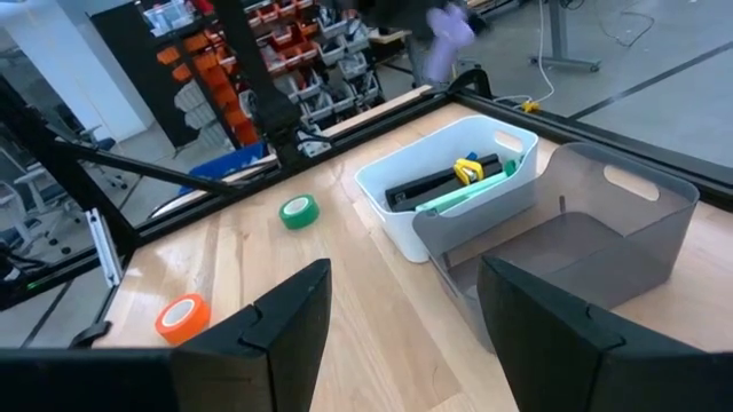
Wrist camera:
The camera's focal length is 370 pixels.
What translation vector, in inches, points from the camera to the orange roll? Axes: x right, y down, z forward. (-8.9, 5.3, 18.0)
